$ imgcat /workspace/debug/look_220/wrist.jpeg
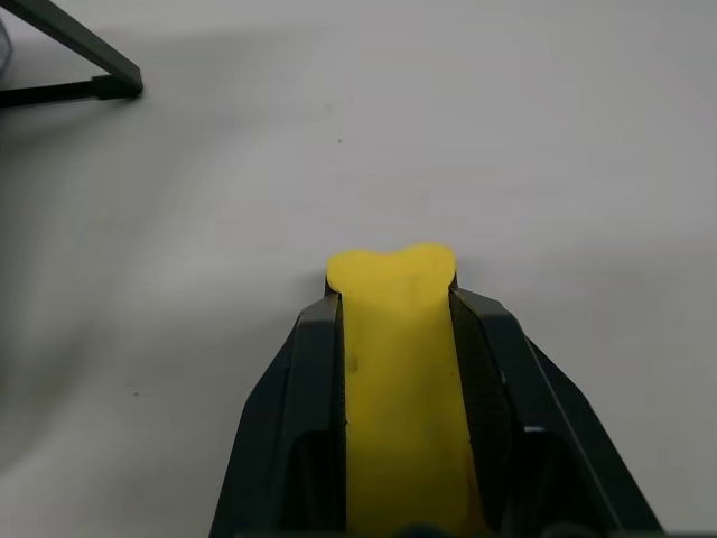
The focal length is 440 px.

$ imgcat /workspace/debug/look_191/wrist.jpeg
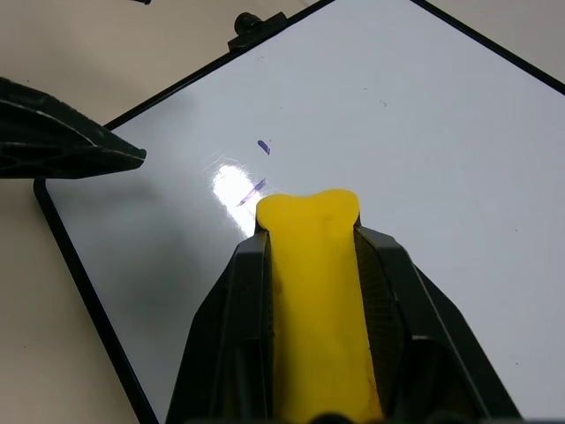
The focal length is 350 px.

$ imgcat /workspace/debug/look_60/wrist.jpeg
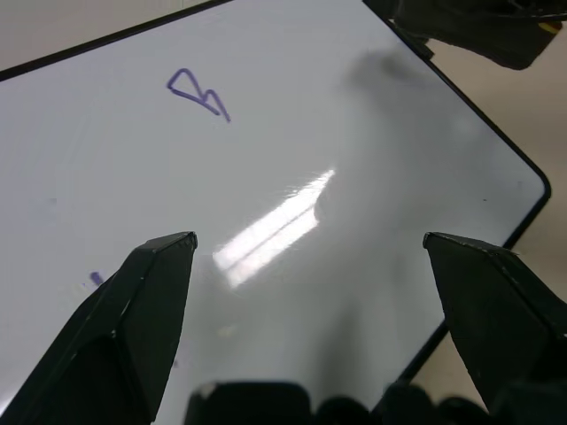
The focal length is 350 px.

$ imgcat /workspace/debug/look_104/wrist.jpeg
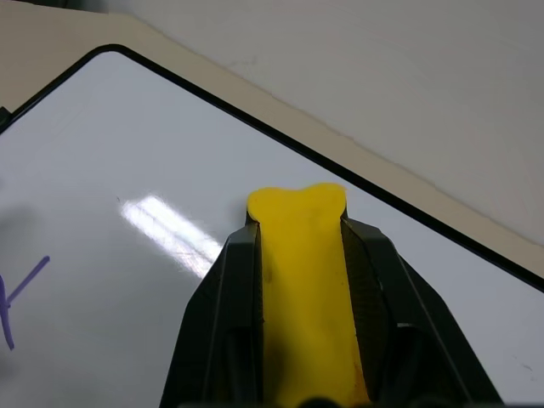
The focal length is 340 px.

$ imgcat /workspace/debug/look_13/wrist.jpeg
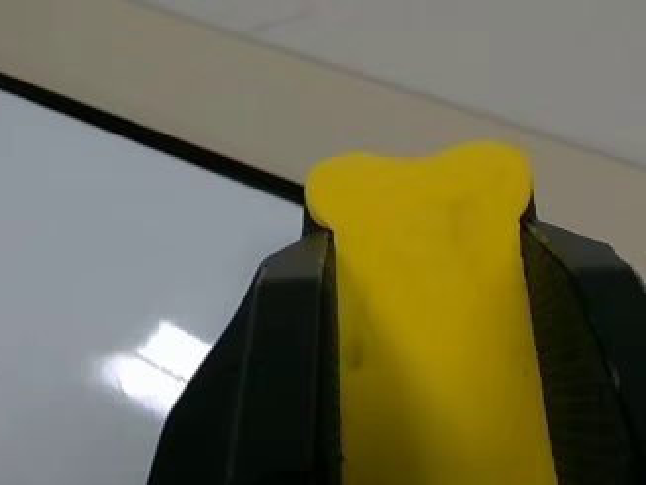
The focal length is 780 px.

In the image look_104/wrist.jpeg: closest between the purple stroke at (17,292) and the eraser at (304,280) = eraser
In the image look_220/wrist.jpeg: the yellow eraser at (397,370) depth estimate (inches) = 3.6
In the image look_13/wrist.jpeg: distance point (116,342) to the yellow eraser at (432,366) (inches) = 2.9
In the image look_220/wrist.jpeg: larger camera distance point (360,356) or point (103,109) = point (103,109)
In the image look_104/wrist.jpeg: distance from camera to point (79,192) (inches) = 5.2
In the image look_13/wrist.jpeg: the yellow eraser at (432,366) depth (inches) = 3.7
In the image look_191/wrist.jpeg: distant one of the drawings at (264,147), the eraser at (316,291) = drawings
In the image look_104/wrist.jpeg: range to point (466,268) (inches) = 4.6
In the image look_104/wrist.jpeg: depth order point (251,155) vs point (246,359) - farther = point (251,155)
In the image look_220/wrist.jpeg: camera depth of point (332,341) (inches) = 2.9
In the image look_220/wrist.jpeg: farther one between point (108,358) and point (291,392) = point (108,358)
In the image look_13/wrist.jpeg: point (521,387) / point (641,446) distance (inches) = 1.2
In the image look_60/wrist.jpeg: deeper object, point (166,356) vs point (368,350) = point (368,350)
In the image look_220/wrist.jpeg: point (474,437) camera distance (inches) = 3.0
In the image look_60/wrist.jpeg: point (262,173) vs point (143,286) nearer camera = point (143,286)
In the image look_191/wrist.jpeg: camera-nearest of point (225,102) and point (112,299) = point (112,299)
